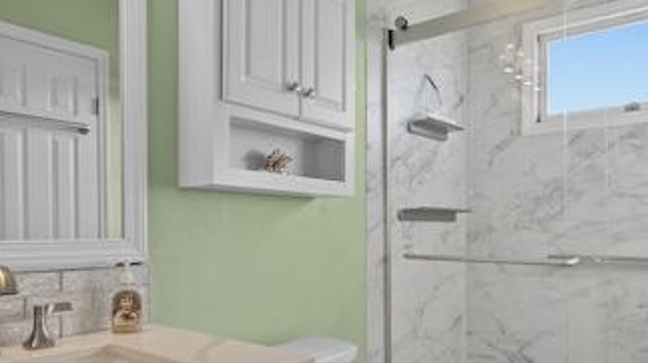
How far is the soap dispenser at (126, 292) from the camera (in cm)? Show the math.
Endpoints: (126, 260), (125, 334)
True size ≈ 17.1 cm
Size in the image = √((126 - 125)² + (334 - 260)²) = 74 px
Focal length ≈ 550 px
Distance from the camera = focal length × true size / size in the image = 550 × 17.1 / 74 = 127.1 cm
